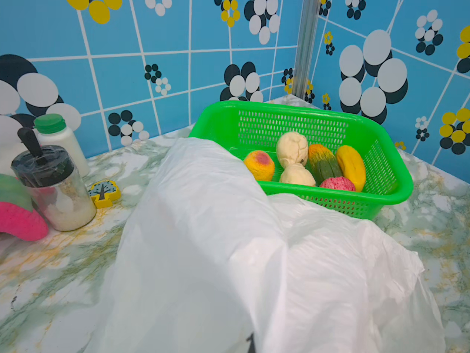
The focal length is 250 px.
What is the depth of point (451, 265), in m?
0.408
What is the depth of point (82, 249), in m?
0.376
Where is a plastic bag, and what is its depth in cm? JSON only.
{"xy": [233, 263], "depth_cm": 8.7}
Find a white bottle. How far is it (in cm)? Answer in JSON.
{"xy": [53, 132], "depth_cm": 41.5}
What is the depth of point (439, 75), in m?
0.586
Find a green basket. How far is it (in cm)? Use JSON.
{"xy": [245, 126], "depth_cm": 56.6}
